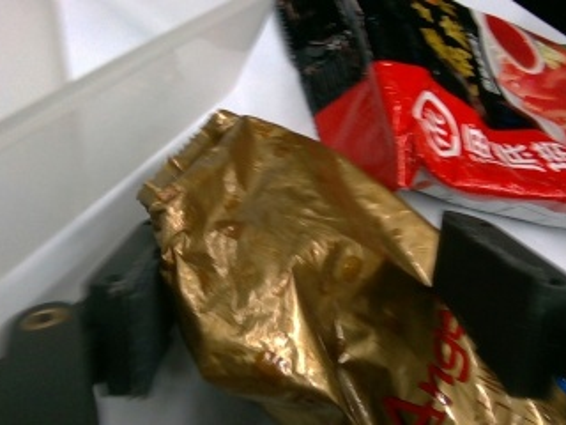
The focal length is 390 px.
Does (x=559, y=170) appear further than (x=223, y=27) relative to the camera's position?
Yes

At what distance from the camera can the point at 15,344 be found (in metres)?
0.056

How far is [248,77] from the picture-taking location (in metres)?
0.164

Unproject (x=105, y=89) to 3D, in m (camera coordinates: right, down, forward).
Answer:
(-0.031, -0.022, 0.067)

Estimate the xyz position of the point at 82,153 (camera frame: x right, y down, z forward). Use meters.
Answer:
(-0.041, -0.012, 0.077)

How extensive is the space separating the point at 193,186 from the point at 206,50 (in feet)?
0.120

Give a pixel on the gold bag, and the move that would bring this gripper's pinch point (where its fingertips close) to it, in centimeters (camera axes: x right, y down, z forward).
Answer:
[301, 266], offset (-0.4, 0.3, -3.8)

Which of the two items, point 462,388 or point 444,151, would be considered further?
point 444,151

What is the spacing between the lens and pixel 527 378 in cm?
6.8

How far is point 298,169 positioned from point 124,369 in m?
0.055

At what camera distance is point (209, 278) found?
0.073m

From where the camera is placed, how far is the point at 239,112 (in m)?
0.152

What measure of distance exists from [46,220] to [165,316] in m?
0.038

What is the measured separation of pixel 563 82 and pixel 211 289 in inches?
9.15

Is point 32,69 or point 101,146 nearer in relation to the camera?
point 101,146

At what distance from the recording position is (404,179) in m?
0.120

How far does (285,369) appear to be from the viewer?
67mm

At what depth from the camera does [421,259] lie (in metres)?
0.088

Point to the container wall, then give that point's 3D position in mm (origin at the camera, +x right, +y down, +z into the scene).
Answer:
(36, 177), at (-45, -6, 69)
